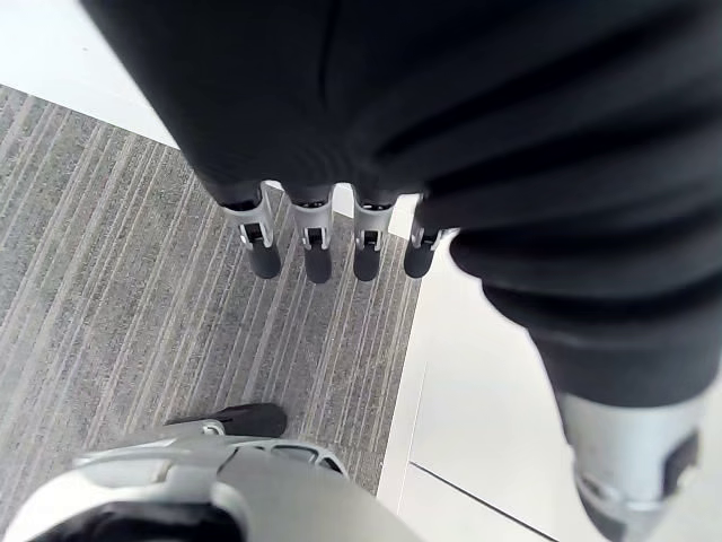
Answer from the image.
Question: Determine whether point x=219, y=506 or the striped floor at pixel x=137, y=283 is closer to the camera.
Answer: point x=219, y=506

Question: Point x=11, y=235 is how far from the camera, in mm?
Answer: approx. 470 millimetres

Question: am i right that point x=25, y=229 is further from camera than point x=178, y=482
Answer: yes

